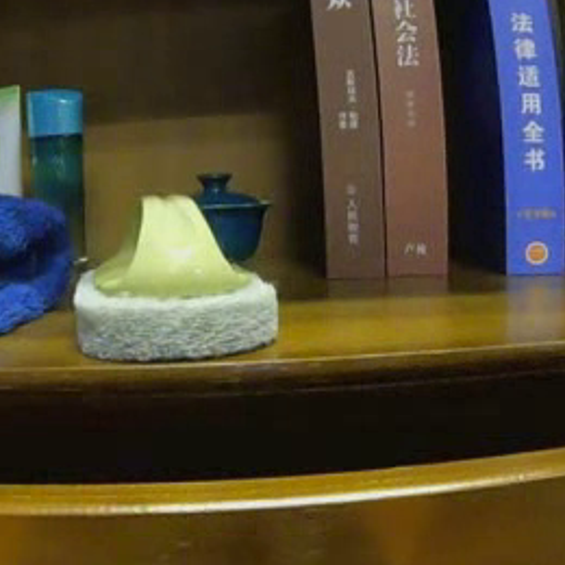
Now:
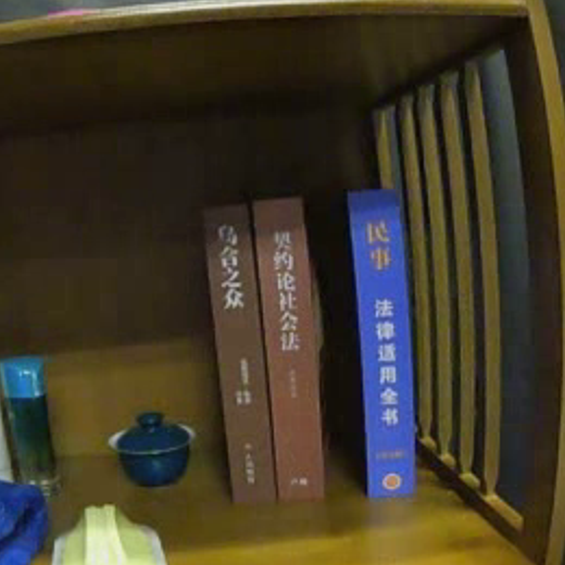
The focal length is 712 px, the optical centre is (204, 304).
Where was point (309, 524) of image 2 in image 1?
[439, 289]
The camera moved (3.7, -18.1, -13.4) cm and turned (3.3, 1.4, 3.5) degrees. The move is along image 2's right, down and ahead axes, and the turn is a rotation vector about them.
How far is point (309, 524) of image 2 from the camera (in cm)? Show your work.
Same point in image 1: (439, 289)
Lens distortion: too large to triangulate
Estimated depth: about 49.5 cm
